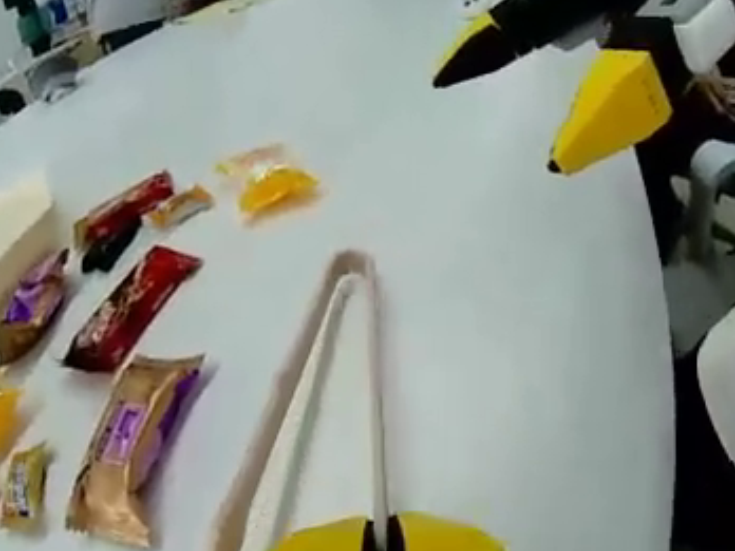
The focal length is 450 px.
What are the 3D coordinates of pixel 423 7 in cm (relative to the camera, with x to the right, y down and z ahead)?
(9.9, -48.7, 70.3)

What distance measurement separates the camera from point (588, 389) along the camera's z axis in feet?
0.513

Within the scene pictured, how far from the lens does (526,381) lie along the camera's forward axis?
16.4 cm

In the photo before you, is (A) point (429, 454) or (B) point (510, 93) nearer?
(A) point (429, 454)

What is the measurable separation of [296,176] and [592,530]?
240 millimetres

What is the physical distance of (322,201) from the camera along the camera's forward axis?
0.877 feet

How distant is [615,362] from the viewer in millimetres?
164

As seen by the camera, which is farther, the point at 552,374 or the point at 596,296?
the point at 596,296

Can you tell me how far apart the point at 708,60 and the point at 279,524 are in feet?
0.701

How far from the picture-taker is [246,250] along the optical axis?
0.795 ft

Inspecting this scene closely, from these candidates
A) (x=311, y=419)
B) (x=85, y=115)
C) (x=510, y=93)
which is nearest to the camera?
(x=311, y=419)

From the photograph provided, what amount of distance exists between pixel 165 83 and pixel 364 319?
54.9 centimetres

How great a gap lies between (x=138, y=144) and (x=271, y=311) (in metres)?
0.303

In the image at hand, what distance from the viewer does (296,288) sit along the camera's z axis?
21.5 cm

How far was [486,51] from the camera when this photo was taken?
0.665 ft

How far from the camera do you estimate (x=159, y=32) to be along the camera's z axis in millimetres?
1031

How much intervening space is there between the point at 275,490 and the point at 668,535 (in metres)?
0.139

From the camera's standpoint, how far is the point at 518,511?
0.127 meters

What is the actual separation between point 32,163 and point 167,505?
0.523 metres

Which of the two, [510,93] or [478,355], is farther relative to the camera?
[510,93]

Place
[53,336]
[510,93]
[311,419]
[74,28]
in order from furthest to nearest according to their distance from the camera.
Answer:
[74,28]
[510,93]
[53,336]
[311,419]

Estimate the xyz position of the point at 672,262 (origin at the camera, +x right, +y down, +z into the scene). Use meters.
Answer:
(0.465, -0.027, 0.570)

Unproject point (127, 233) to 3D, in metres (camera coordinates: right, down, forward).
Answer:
(-0.159, -0.030, 0.266)
